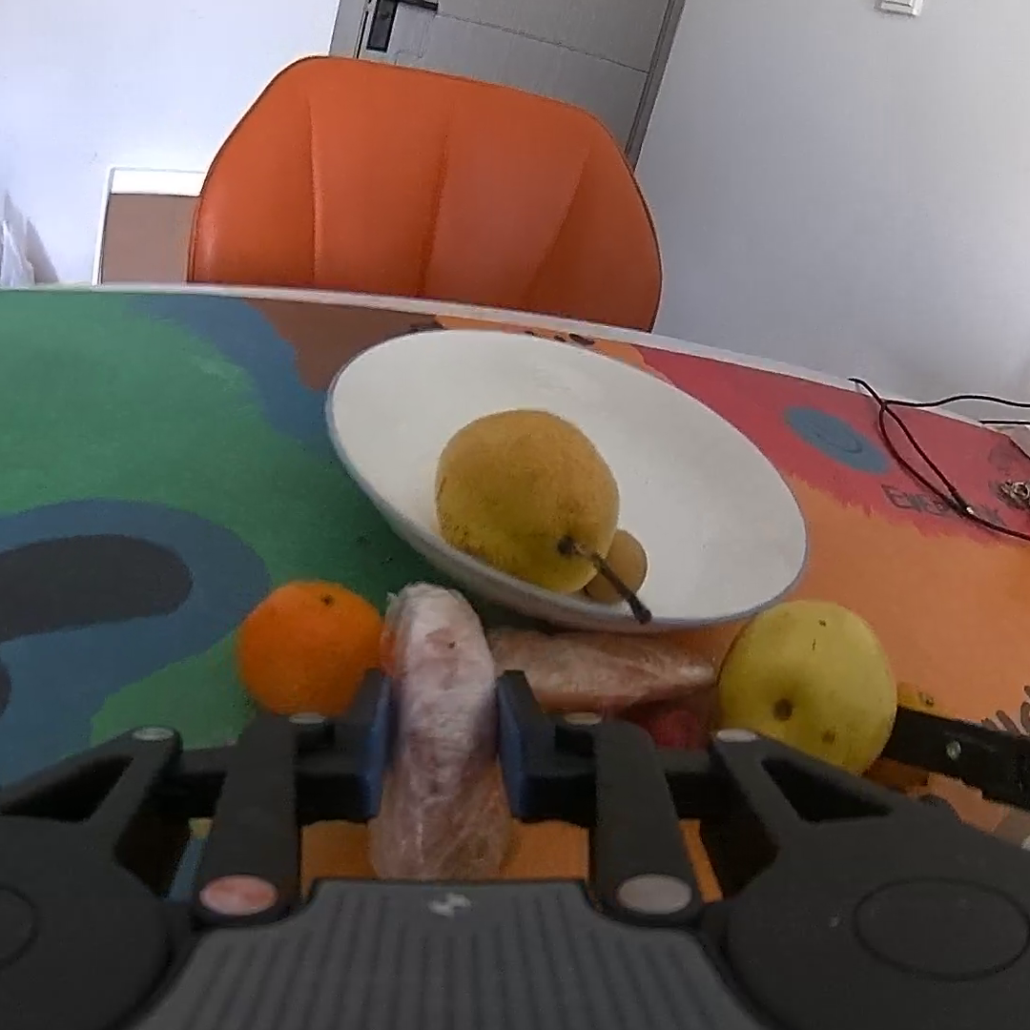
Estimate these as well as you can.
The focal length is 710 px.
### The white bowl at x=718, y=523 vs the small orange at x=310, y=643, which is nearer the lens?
the small orange

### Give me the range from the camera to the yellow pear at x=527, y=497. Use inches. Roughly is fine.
8 inches

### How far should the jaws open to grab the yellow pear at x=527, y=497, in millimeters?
60 millimeters

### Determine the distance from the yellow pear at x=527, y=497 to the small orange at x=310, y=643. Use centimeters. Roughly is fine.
8 centimeters

